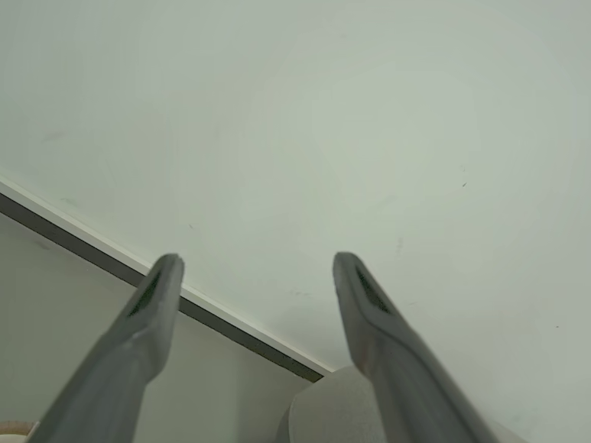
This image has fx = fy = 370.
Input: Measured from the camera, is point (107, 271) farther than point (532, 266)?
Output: No
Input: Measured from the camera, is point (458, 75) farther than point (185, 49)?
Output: Yes
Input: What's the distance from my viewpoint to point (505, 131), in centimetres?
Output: 69.4
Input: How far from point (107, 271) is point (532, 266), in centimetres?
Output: 92.2
